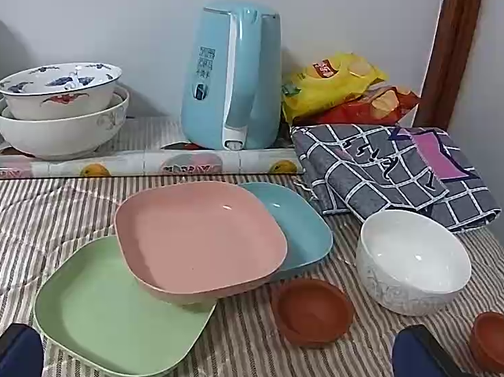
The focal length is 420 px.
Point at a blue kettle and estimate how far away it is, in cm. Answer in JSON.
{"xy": [232, 75], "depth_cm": 47.7}
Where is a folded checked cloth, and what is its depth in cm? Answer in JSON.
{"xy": [397, 171], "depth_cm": 52.8}
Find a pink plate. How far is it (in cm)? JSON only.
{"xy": [200, 239], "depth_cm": 39.1}
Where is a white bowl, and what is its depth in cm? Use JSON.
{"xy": [414, 261], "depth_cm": 41.1}
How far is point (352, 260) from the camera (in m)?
0.440
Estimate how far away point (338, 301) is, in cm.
35.8
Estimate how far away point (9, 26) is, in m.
0.556
